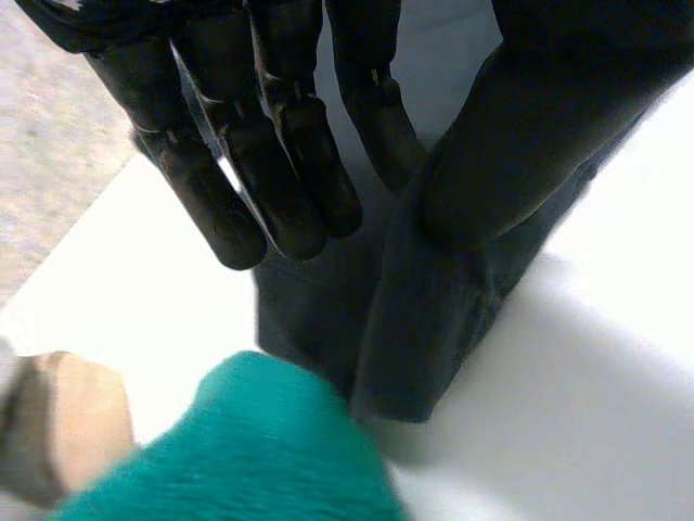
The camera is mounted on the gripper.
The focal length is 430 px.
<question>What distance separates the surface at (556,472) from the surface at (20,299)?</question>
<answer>592 mm.</answer>
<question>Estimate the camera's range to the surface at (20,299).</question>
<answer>514 mm.</answer>
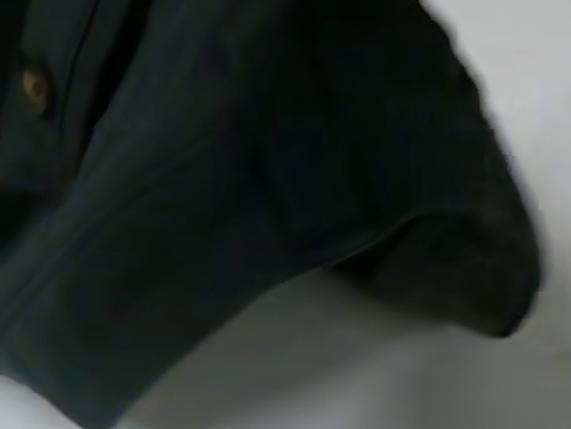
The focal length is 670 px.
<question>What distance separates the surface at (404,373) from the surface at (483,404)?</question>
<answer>37 mm.</answer>
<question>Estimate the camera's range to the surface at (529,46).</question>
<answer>446 mm.</answer>
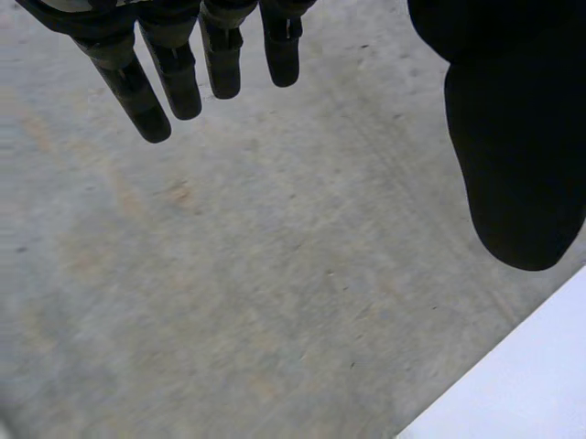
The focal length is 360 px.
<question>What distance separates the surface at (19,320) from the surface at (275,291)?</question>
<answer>310 mm.</answer>
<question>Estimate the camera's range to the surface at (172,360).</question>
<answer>437 mm.</answer>
